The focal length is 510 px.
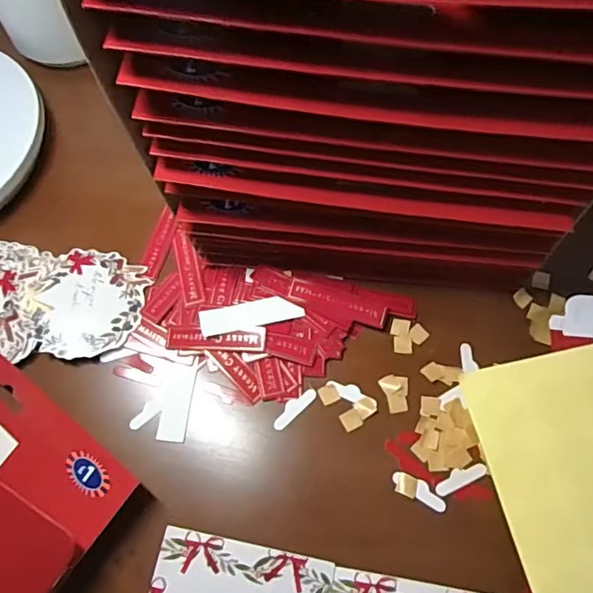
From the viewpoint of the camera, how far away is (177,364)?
0.965 ft

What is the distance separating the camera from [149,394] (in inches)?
11.38

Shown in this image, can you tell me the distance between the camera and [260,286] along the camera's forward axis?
301 millimetres

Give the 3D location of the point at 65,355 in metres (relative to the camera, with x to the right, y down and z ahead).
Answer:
(-0.131, 0.033, 0.289)

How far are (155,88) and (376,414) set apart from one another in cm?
19.5

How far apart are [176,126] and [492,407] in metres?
0.20

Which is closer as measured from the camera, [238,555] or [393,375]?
[238,555]

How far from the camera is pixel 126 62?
0.615 ft

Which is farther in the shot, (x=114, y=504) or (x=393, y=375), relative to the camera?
(x=393, y=375)

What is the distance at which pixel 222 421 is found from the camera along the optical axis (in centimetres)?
28.2

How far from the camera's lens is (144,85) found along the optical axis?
0.19m

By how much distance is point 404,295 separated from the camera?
0.31m

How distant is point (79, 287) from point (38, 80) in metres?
0.17

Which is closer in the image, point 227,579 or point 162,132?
point 162,132

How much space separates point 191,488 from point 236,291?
112 millimetres

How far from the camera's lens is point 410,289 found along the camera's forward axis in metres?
0.31

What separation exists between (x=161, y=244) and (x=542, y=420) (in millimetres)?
239

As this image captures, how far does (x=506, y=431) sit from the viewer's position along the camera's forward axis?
248 millimetres

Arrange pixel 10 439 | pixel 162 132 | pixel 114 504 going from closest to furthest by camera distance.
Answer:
pixel 162 132 → pixel 114 504 → pixel 10 439

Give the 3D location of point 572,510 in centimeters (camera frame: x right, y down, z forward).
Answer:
(12.4, 9.6, 23.0)

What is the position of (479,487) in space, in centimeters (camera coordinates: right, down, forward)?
(9.4, 9.8, 26.4)

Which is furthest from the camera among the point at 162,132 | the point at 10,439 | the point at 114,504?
the point at 10,439

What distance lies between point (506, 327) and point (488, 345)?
0.02m
